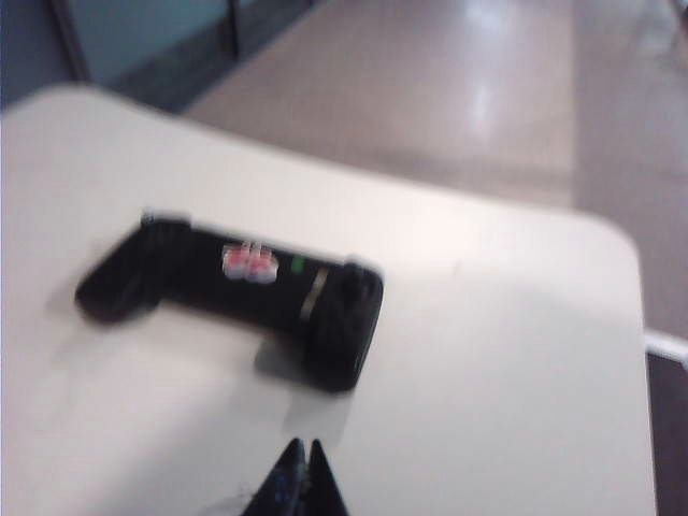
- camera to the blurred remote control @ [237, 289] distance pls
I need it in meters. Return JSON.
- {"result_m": 0.382}
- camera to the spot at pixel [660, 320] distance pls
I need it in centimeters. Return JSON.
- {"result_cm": 136.5}
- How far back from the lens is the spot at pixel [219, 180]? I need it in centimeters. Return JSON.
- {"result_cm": 53.1}
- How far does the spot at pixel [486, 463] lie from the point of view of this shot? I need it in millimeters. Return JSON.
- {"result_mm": 324}
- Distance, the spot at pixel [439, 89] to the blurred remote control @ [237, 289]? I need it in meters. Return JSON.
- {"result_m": 2.189}
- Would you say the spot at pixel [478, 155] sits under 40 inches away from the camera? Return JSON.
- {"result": false}
